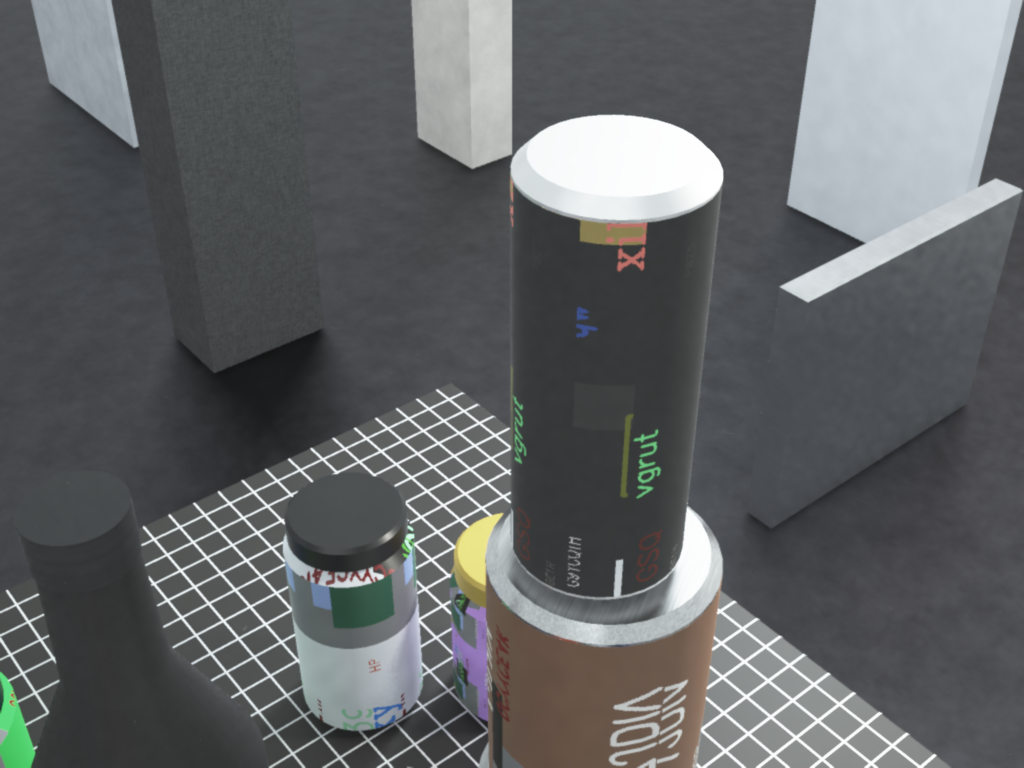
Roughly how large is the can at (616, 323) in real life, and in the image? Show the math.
True span ≈ 13.8 cm
Endpoints: (616, 115), (616, 598)
Apparent span = 598 - 115 = 483 px
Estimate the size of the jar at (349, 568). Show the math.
True span ≈ 13.3 cm
Endpoints: (344, 473), (360, 729)
Apparent span = √((360 - 344)² + (729 - 473)²) = 256 px
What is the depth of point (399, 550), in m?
0.600
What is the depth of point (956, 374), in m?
2.230
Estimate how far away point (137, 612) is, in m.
0.355
